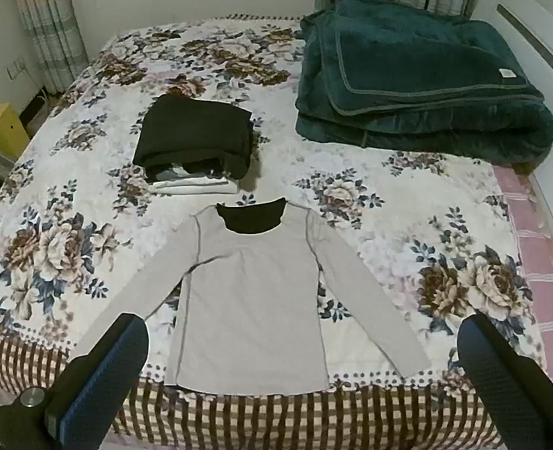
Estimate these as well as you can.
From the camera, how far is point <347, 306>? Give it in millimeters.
That's 307 mm.
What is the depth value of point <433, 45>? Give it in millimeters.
It's 403 mm away.
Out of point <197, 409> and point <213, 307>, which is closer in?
The nearer one is point <197, 409>.
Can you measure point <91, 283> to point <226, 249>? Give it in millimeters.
Close to 143 mm.
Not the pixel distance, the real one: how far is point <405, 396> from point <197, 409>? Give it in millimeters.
160 mm or so.
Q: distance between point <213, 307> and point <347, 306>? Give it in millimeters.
Approximately 114 mm.
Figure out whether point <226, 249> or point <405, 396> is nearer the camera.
Point <405, 396>, it seems.
